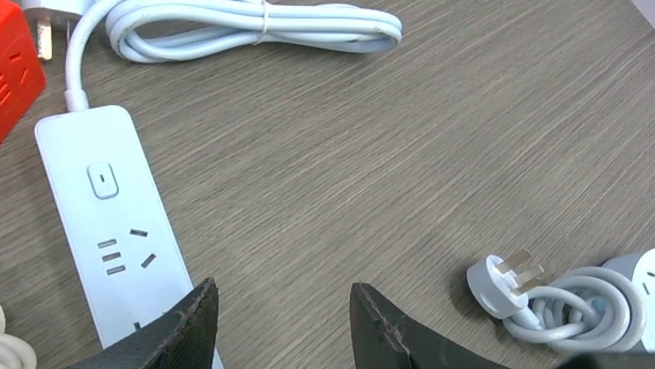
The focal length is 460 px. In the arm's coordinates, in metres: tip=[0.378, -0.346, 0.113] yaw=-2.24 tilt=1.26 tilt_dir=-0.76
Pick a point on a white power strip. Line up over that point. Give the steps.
White power strip: pixel (128, 260)
Where the gripper would land: (238, 337)
Gap right in the image ≈ -0.055 m
Gap up in the image ≈ 0.026 m
Image right, in the arm's axes = (cos(yaw), sin(yaw)) = (cos(-2.24), sin(-2.24)) = (-0.620, -0.784)
Image up, in the arm's axes = (-sin(yaw), cos(yaw)) = (0.784, -0.620)
Move = gap right × image right + gap up × image up = -0.055 × (-0.620, -0.784) + 0.026 × (0.784, -0.620) = (0.054, 0.027) m
Target = tip + move = (0.378, -0.346) + (0.054, 0.027) = (0.432, -0.319) m
Distance to move = √(0.054² + 0.027²) = 0.060 m
Lined up already (within 0.02 m)? 0.060 ≥ 0.02, so no
